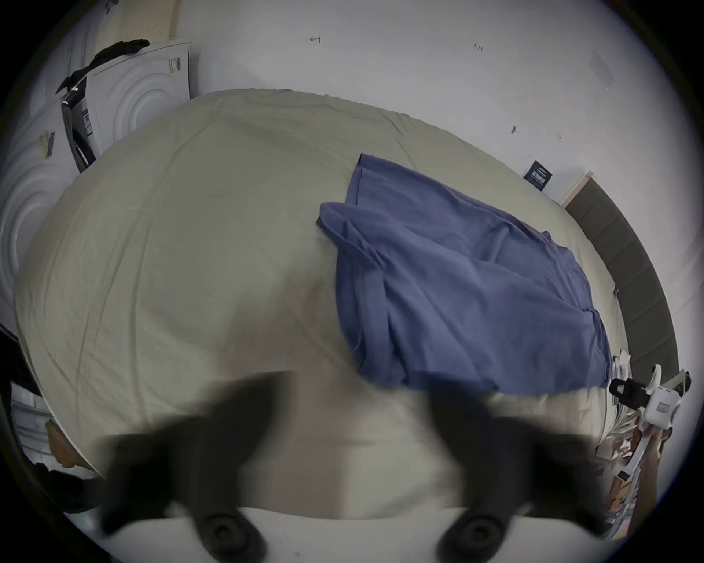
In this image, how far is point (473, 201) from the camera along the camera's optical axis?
300mm

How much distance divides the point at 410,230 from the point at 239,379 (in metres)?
0.216

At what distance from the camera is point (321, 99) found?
52.4 cm

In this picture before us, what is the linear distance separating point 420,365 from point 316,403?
75 millimetres

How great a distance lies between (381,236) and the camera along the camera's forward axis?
0.191m

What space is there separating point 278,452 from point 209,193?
0.263 metres

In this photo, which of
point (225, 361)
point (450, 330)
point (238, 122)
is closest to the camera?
point (225, 361)

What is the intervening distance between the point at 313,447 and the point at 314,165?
0.311 meters

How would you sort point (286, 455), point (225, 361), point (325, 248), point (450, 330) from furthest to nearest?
1. point (325, 248)
2. point (450, 330)
3. point (225, 361)
4. point (286, 455)

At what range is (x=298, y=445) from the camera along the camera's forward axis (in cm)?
10.6

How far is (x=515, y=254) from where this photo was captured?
0.881 ft

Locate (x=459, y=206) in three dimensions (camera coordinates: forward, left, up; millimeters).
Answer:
(278, -163, 116)

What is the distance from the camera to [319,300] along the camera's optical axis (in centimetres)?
16.2

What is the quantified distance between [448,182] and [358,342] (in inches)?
13.50

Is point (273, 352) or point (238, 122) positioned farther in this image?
point (238, 122)

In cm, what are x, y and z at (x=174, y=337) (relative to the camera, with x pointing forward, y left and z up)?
(11.8, 13.6, -4.2)

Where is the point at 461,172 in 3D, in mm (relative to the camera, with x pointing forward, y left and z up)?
(391, -247, 251)

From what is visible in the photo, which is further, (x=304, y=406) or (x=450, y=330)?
(x=450, y=330)

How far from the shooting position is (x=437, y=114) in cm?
67.3

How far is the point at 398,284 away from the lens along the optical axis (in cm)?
15.9

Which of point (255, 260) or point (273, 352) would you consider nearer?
point (273, 352)

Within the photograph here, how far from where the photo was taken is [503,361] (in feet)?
0.530

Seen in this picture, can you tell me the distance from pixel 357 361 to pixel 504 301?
0.181m
